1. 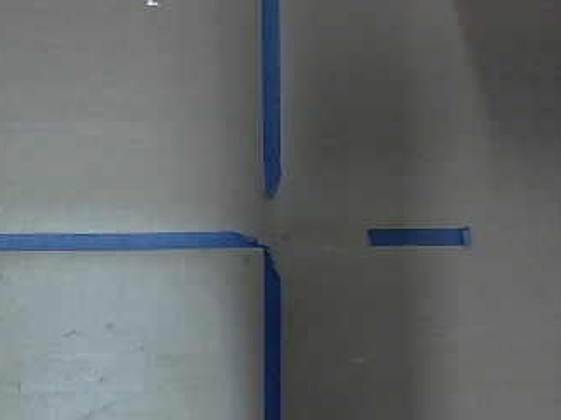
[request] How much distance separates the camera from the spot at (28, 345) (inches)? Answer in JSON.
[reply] {"result_in": 18.3}
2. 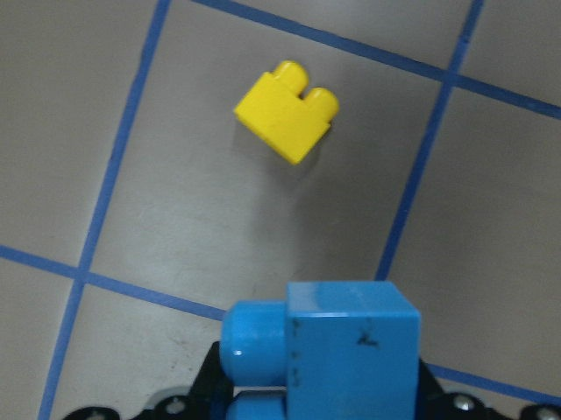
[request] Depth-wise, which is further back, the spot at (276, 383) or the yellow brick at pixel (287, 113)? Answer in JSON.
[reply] {"result": "yellow brick at pixel (287, 113)"}
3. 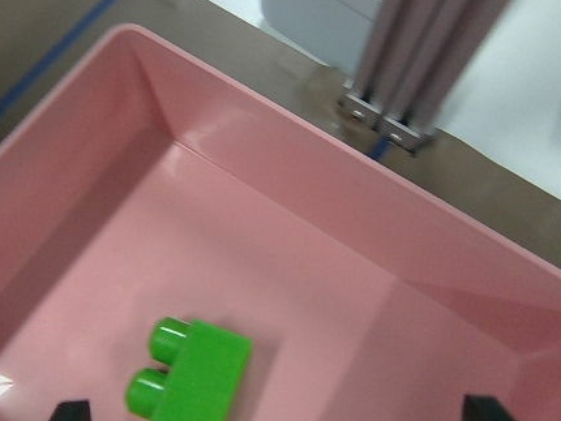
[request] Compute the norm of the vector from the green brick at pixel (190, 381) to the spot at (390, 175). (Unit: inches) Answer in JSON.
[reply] {"result_in": 6.2}
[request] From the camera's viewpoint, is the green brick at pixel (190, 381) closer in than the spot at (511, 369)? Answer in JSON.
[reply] {"result": true}
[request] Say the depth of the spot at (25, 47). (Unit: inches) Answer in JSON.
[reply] {"result_in": 17.8}
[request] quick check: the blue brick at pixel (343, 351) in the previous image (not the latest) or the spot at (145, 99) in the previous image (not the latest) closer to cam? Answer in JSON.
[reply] {"result": "blue brick at pixel (343, 351) in the previous image (not the latest)"}
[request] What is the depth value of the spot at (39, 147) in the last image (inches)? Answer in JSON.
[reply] {"result_in": 13.2}
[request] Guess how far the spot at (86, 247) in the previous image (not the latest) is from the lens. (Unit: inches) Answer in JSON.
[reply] {"result_in": 13.3}
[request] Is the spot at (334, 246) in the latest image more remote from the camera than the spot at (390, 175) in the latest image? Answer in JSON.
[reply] {"result": true}
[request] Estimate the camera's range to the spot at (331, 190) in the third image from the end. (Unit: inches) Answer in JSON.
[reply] {"result_in": 18.3}
